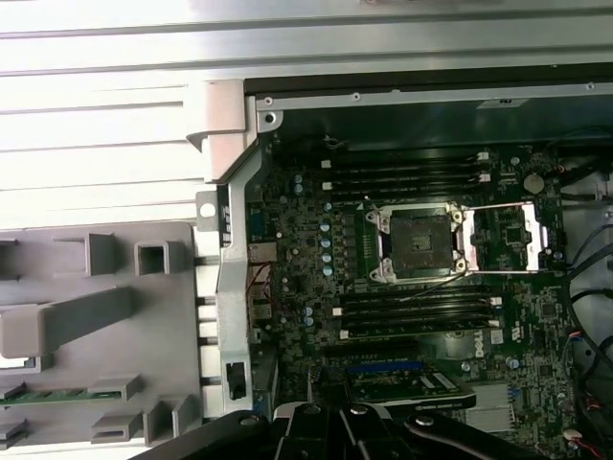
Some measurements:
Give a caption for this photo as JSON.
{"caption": "Top view of a Dell computer motherboard with an open CPU socket frame, beside a grey tray"}
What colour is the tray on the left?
Grey
Next: point (109, 174) or point (226, 142), which is closer to the camera?
point (226, 142)
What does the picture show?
It shows a green computer motherboard inside an open metal case, with a grey tray on the left and a dark gripper at the bottom edge.
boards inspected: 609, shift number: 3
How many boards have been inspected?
609 boards have been inspected.
